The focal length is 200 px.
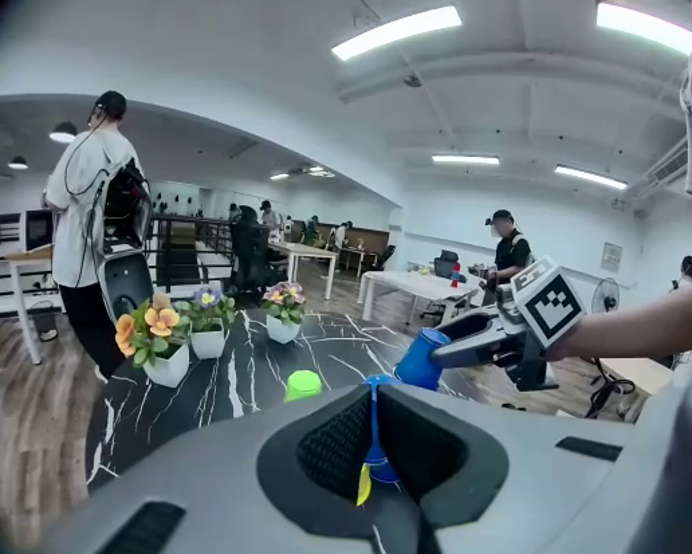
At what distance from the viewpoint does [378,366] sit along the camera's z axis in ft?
1.530

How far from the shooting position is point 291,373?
39.9 cm

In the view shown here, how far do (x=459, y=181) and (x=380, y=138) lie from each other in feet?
6.419

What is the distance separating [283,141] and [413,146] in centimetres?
262.0

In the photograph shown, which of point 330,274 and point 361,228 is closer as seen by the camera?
point 330,274

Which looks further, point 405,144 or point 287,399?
point 405,144

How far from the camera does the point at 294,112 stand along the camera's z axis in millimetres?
2373

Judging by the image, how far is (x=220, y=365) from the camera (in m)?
0.373

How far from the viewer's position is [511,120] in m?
2.017

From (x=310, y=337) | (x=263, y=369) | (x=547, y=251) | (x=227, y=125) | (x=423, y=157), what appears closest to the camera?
(x=263, y=369)

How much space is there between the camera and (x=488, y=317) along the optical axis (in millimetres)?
238

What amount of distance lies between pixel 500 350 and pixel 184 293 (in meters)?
3.044

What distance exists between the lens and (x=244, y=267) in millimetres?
1997

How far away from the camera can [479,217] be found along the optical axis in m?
3.664

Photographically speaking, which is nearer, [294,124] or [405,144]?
[294,124]

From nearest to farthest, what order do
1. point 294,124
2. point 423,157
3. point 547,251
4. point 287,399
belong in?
point 287,399 < point 294,124 < point 547,251 < point 423,157

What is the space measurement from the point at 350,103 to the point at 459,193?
9.373 feet

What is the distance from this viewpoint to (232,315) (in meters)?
0.384

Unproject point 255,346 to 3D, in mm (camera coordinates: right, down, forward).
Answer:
(-224, 168, 468)

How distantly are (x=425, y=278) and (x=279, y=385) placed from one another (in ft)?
6.189

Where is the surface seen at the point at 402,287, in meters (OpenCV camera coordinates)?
(0.446, 0.083, 1.547)

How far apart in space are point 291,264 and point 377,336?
2081 millimetres

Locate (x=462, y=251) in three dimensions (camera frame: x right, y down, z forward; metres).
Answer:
(2.497, -0.579, 3.964)
